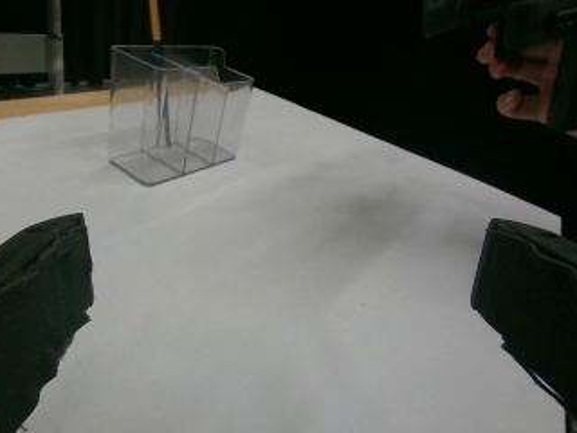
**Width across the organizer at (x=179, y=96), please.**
about 12.9cm

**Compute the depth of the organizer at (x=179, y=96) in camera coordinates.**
about 31.5cm

